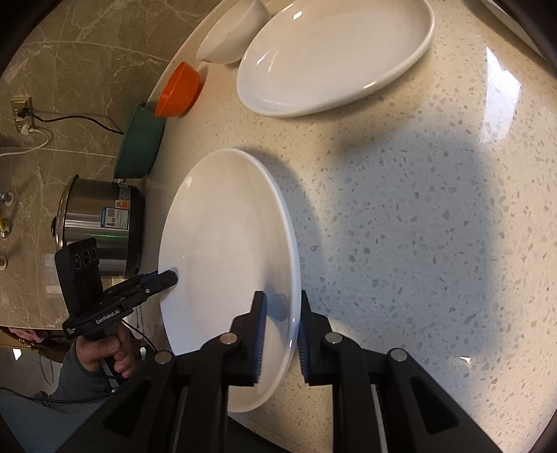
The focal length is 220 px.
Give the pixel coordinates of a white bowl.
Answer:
[231, 34]

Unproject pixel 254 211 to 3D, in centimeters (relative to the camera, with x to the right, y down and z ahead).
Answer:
(-1.7, -1.1, 15.6)

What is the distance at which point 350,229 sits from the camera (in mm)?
108

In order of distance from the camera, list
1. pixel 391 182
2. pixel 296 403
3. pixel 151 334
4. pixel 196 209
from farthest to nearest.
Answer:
pixel 151 334, pixel 196 209, pixel 296 403, pixel 391 182

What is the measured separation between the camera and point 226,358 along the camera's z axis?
0.218 feet

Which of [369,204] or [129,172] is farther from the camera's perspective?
[129,172]

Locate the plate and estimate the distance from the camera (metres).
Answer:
(221,252), 0.190 metres

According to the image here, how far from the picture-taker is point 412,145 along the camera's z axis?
0.288ft

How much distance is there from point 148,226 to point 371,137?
43.2cm

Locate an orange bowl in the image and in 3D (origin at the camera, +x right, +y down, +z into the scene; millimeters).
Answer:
(179, 90), at (-153, -216, 263)

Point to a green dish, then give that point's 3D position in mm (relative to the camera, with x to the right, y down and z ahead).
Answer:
(140, 139), at (-296, -194, 369)

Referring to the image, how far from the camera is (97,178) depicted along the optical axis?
1.791 ft

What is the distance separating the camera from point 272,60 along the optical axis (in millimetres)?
162

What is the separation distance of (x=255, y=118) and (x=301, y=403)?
23.0cm

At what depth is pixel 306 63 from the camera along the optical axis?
5.34 inches

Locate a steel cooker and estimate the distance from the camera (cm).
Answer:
[101, 227], 33.3 cm

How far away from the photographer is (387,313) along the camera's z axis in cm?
8.7

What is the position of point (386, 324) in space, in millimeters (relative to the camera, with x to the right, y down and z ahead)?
(52, 46, 86)

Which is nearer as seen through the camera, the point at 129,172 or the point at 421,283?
the point at 421,283

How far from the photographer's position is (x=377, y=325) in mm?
89

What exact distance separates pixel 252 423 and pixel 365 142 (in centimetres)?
25.5

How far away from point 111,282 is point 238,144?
0.642 m
